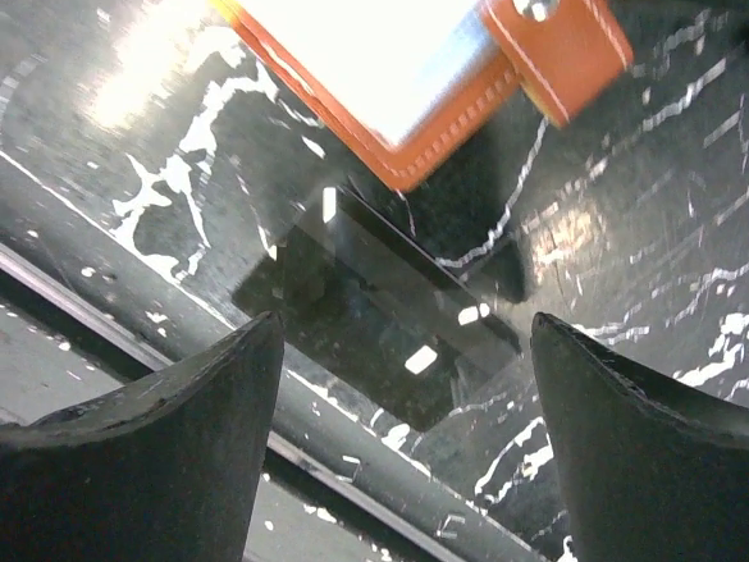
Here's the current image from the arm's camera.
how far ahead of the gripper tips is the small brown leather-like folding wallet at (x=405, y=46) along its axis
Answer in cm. Along the gripper's pointing direction, the small brown leather-like folding wallet at (x=405, y=46) lies ahead of the fingertips by 2.7 centimetres.
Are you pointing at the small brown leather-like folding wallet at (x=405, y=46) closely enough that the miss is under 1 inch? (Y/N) N
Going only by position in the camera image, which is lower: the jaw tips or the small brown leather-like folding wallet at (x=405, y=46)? In the camera image, the jaw tips appear lower than the small brown leather-like folding wallet at (x=405, y=46).
